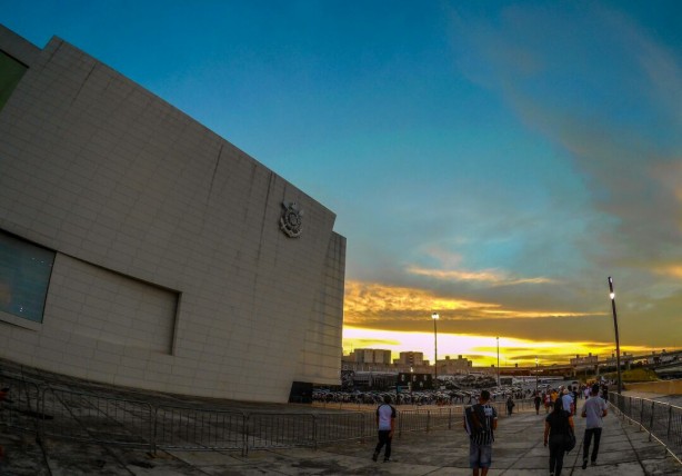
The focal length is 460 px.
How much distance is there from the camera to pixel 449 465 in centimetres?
1081

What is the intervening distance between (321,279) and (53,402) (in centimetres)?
3229

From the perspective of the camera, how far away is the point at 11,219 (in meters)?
20.7

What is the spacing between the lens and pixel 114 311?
961 inches

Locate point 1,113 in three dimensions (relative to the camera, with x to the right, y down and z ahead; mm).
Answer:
(-15611, -5698, 21172)

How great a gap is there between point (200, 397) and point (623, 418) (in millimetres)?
21543

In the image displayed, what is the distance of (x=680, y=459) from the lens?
839 cm

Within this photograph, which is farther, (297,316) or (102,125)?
(297,316)

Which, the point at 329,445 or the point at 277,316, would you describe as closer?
the point at 329,445

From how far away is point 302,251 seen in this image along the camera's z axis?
37.6 meters

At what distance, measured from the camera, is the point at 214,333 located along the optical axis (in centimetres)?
2936

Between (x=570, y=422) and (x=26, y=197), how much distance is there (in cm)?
2329

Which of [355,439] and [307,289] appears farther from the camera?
[307,289]

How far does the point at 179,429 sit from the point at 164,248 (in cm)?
1640

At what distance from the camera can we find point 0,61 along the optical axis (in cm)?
2244

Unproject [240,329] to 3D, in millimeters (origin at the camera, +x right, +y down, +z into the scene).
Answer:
(-6839, 6235, 31312)

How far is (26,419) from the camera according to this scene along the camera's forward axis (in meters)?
9.53

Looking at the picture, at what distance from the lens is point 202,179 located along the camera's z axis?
2917cm

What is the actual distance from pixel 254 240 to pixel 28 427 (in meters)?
24.3

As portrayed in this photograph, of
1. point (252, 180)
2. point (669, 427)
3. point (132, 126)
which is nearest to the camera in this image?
point (669, 427)

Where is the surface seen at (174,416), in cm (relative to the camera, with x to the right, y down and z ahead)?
(-545, 585, 1511)

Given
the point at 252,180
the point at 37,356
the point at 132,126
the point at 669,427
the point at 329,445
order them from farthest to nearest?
1. the point at 252,180
2. the point at 132,126
3. the point at 37,356
4. the point at 329,445
5. the point at 669,427

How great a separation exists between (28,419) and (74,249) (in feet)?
49.6
